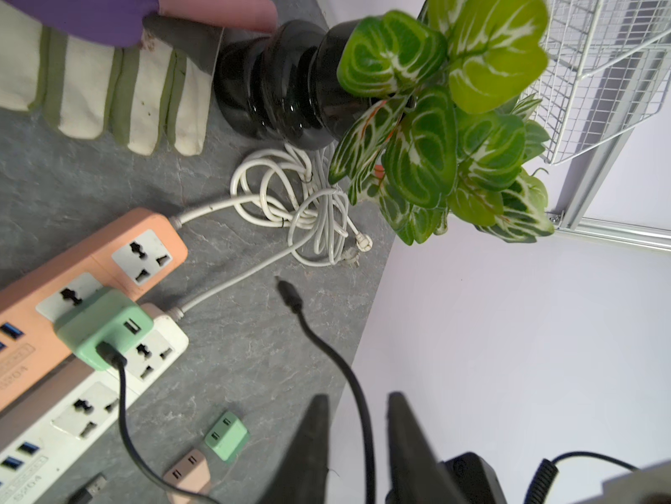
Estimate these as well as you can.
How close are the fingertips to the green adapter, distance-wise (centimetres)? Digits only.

18.1

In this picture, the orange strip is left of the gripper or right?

left

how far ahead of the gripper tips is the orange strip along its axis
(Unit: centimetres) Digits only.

9.1

